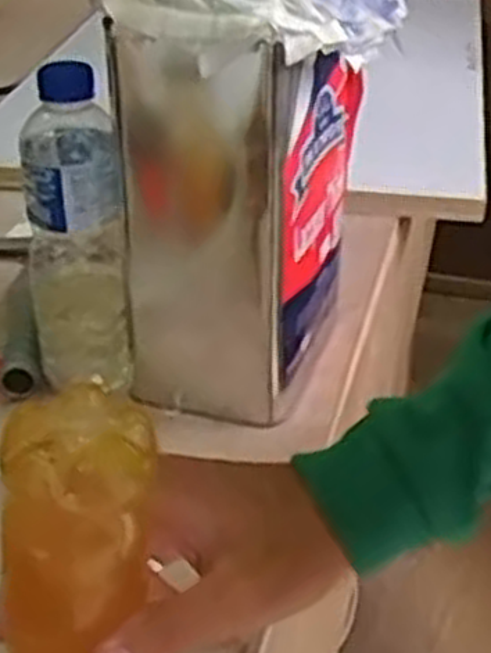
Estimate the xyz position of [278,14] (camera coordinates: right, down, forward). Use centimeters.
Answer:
(1.5, -15.0, 50.1)

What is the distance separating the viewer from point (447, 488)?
0.40 m

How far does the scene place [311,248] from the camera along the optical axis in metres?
0.61

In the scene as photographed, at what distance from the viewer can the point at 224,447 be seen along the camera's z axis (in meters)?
0.62

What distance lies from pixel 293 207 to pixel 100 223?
0.11 metres

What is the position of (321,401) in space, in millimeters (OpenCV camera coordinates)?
(48, 48, 667)

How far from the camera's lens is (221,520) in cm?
38.7

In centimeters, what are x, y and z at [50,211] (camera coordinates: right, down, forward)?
(-11.0, -6.5, 58.2)

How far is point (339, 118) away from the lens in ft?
2.05

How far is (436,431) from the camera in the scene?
1.286ft

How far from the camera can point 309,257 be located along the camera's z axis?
0.61m

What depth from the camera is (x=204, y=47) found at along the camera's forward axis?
0.51 m

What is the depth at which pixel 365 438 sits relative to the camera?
41.3cm
